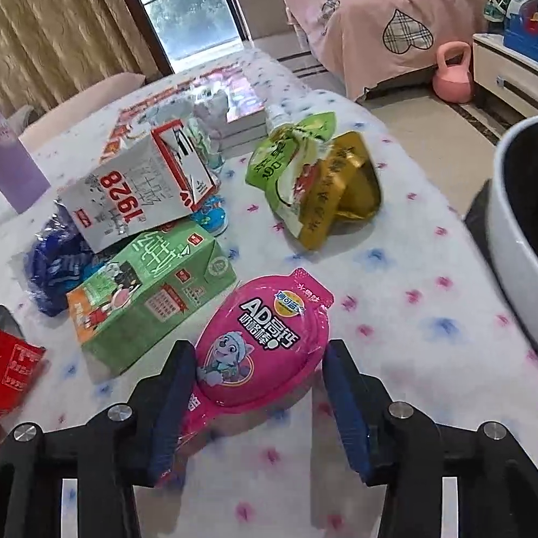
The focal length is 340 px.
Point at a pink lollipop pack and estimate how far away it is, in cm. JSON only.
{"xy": [263, 346], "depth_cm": 10.6}
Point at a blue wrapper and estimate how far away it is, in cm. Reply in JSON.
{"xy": [55, 264], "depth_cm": 18.2}
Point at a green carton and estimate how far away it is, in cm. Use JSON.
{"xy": [152, 292], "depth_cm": 14.9}
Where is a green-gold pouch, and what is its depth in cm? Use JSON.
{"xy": [315, 183], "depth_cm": 16.0}
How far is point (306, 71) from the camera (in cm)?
173.1
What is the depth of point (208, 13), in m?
2.756
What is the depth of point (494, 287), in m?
0.118
